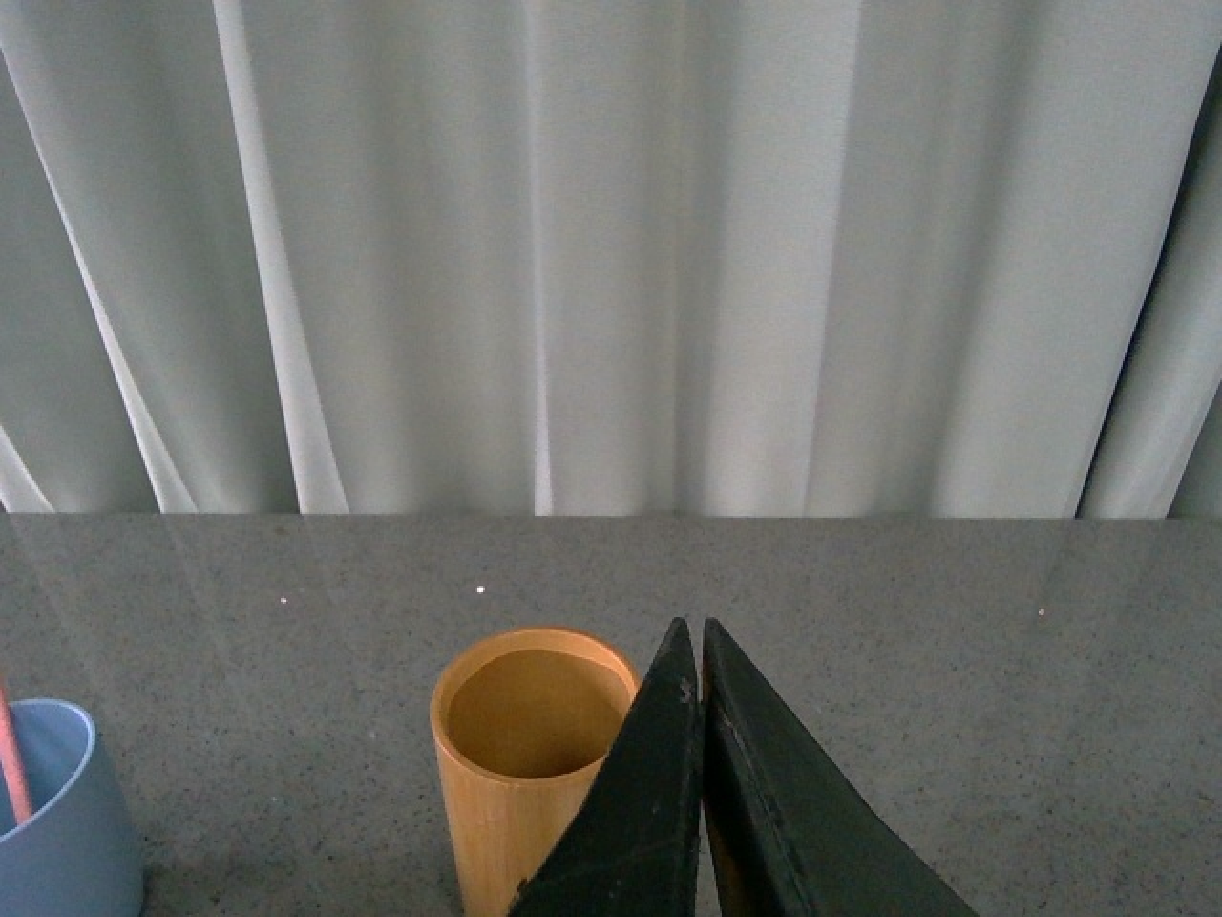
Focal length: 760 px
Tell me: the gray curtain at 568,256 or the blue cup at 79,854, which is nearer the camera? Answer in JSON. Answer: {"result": "blue cup"}
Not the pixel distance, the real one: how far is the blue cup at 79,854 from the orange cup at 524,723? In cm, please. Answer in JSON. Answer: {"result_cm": 17.9}
